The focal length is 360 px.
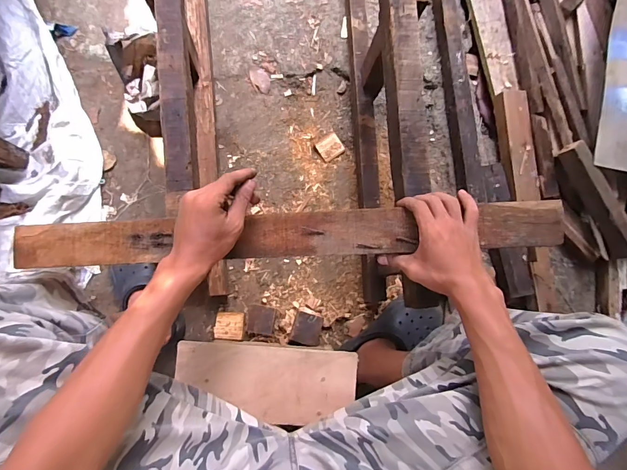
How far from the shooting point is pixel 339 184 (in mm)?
896

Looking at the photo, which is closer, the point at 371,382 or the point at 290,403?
the point at 290,403

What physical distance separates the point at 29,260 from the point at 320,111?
27.68 inches

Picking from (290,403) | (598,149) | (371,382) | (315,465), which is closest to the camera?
(315,465)

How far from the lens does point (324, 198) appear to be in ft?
2.863

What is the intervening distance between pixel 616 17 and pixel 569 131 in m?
0.257

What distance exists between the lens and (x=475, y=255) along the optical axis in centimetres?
45.4

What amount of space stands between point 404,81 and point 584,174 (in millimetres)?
532

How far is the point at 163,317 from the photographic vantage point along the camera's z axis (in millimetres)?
376

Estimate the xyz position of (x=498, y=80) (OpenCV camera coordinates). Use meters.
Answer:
(0.461, -0.386, 0.929)

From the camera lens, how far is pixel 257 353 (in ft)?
1.820

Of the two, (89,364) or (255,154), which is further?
(255,154)

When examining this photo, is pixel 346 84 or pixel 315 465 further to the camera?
pixel 346 84

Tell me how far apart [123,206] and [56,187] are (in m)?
0.136

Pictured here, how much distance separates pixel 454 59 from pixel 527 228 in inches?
22.24

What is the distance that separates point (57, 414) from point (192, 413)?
190 millimetres

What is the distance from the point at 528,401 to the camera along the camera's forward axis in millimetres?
370

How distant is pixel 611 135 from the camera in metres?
0.829

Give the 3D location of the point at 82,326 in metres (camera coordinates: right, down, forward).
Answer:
(-0.320, 0.126, 0.487)

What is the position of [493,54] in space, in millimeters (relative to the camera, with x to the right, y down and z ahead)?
(448, -452, 929)

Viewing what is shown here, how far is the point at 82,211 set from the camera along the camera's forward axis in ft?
2.565

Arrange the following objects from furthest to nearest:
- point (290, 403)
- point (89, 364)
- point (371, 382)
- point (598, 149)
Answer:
point (598, 149) → point (371, 382) → point (290, 403) → point (89, 364)

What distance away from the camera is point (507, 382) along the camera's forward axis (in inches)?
15.13
